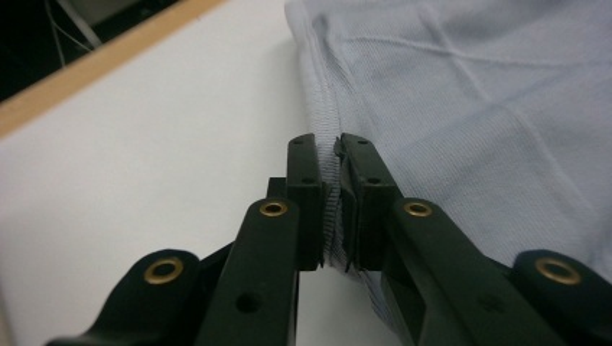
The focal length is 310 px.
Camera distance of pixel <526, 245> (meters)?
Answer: approx. 0.13 meters
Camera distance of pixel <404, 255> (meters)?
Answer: approx. 0.07 meters
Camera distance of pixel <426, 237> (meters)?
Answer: approx. 0.07 meters
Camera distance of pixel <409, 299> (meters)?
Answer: approx. 0.07 meters
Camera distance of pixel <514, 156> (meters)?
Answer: approx. 0.16 meters
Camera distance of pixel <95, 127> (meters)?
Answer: approx. 0.25 meters
